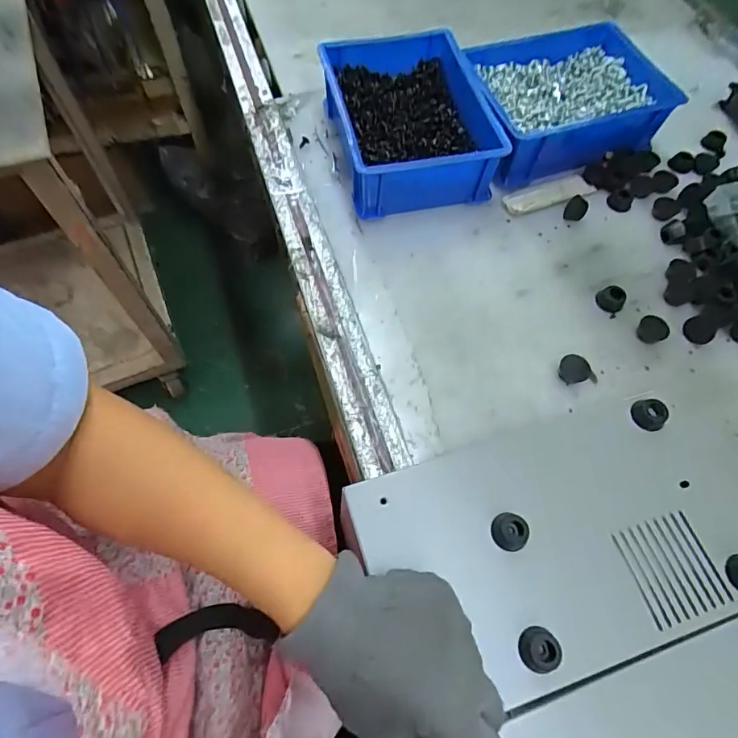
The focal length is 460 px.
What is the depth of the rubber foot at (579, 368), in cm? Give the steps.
Endpoints: (558, 375), (595, 375)
True size ≈ 3.2 cm
Apparent size = 595 − 558 = 37 px
Distance from the camera = focal length × true size ÷ apparent size = 460 × 3.2 ÷ 37 = 39.8 cm
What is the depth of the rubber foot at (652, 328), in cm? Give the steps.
Endpoints: (636, 330), (669, 330)
True size ≈ 3.0 cm
Apparent size = 669 − 636 = 33 px
Distance from the camera = focal length × true size ÷ apparent size = 460 × 3.0 ÷ 33 = 41.8 cm
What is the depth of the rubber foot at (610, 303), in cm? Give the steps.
Endpoints: (597, 291), (622, 308)
True size ≈ 2.7 cm
Apparent size = √((622 − 597)² + (308 − 291)²) = 30 px
Distance from the camera = focal length × true size ÷ apparent size = 460 × 2.7 ÷ 30 = 41.4 cm
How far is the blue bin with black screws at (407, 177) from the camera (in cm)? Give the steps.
Endpoints: (404, 35), (431, 208)
True size ≈ 18.2 cm
Apparent size = √((431 − 404)² + (208 − 35)²) = 175 px
Distance from the camera = focal length × true size ÷ apparent size = 460 × 18.2 ÷ 175 = 47.8 cm
